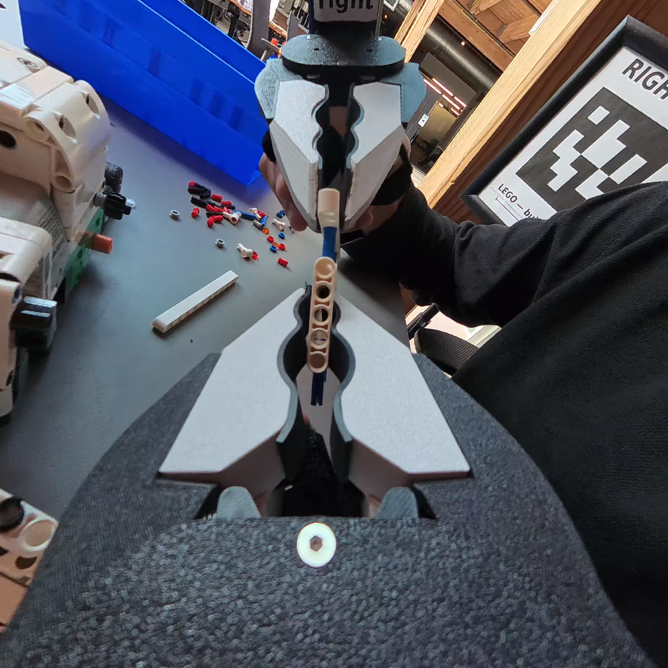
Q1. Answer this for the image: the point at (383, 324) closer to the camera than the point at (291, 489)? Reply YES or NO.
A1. NO

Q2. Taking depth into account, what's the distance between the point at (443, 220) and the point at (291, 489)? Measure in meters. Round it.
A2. about 0.36 meters

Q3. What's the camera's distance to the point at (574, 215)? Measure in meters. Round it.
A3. about 0.34 meters

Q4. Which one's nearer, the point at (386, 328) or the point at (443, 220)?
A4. the point at (386, 328)

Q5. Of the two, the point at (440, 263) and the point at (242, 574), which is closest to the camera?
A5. the point at (242, 574)

